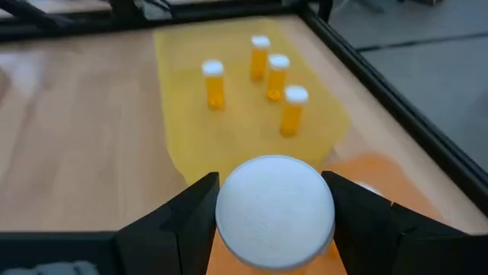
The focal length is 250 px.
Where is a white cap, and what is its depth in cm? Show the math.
Location: (212, 67)
Endpoints: (202, 67), (223, 67)
Size in pixels = 223 − 202 = 21 px
True size ≈ 2.6 cm
Depth = focal length × true size / size in pixels = 250 × 2.6 / 21 = 31.0 cm
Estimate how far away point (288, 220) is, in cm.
8.6
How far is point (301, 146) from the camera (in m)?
0.31
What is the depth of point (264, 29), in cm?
51.2
